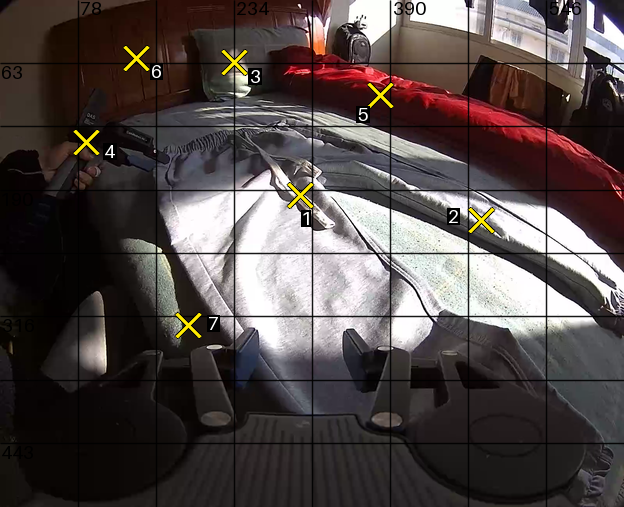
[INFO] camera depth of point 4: 31.9 cm
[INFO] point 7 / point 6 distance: 121.6 cm
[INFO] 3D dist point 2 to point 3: 117.6 cm
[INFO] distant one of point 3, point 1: point 3
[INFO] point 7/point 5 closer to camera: point 7
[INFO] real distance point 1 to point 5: 66.9 cm
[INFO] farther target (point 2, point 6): point 6
